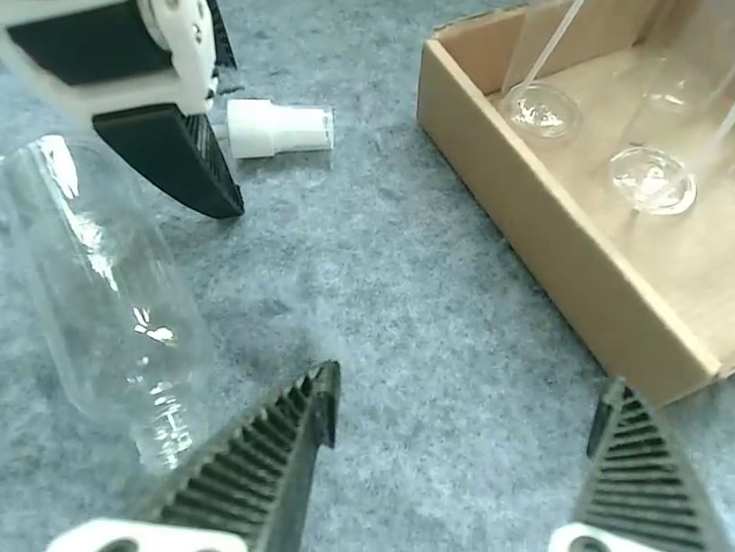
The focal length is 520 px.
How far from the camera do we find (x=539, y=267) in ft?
0.621

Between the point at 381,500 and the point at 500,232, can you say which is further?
the point at 500,232

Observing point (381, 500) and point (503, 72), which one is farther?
point (503, 72)

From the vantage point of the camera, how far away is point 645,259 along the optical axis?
0.666 ft

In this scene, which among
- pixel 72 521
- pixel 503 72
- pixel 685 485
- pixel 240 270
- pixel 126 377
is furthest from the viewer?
pixel 503 72

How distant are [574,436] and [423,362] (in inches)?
2.14

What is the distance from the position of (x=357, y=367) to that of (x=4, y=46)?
12.7 centimetres

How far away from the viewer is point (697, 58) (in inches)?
9.76

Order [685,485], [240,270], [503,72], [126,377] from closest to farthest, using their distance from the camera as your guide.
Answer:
[685,485] < [126,377] < [240,270] < [503,72]

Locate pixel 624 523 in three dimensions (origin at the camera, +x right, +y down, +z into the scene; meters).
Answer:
(0.040, 0.038, 0.080)

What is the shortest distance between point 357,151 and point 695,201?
5.71 inches

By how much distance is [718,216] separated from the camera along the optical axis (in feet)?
0.705

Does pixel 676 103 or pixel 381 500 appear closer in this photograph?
pixel 381 500

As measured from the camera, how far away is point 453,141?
0.689 feet

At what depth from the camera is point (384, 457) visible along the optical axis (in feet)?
0.538

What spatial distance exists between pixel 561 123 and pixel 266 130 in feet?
0.428

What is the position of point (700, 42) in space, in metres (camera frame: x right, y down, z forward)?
(0.158, -0.111, 0.243)

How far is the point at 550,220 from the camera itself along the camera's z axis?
0.564 feet

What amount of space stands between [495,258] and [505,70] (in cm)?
9.2

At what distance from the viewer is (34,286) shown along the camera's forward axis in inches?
7.31

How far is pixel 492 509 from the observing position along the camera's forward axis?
0.158 m

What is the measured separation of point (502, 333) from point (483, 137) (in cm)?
7.2

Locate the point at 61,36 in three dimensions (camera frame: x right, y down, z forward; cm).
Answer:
(-6.1, -4.8, 10.6)
